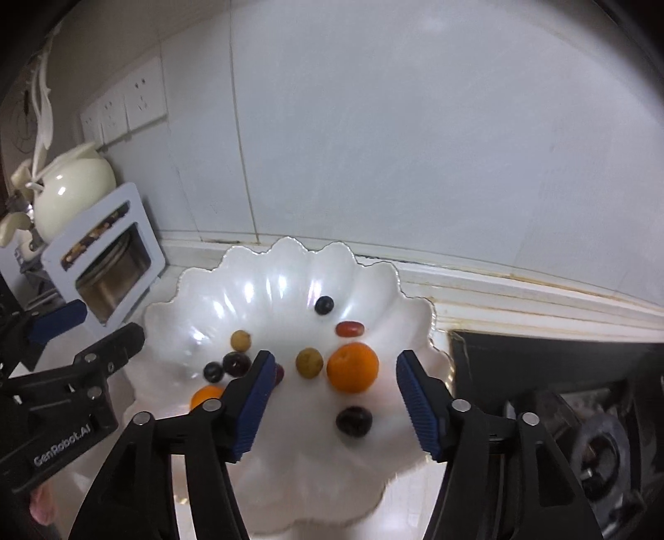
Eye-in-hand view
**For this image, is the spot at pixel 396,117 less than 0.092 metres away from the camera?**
no

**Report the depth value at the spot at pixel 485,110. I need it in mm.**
Estimated at 165 millimetres.

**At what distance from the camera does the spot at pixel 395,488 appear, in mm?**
The camera is 159 millimetres from the spot at pixel 395,488.

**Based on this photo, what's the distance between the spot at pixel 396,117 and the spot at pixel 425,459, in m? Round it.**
I'd say 0.27 metres.

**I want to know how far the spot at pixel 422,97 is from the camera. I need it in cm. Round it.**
Close to 18 centimetres.

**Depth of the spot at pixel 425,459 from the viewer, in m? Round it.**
It's roughly 0.12 metres from the lens.

